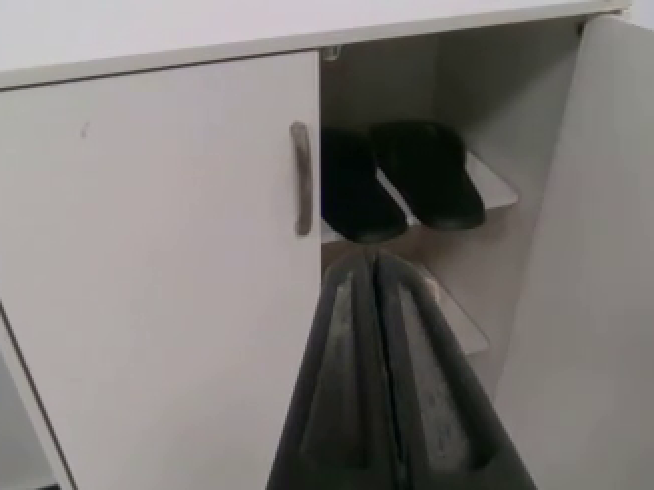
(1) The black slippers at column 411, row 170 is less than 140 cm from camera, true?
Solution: yes
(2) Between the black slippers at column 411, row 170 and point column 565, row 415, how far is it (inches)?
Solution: I'd say 12.2 in.
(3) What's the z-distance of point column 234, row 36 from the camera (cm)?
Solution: Its depth is about 43.0 cm.
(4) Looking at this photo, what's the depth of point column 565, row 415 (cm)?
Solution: I'd say 68.3 cm.
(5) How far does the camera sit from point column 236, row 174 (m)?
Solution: The camera is 0.467 m from point column 236, row 174.
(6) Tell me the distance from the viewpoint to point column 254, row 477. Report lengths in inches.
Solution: Approximately 25.0 in.
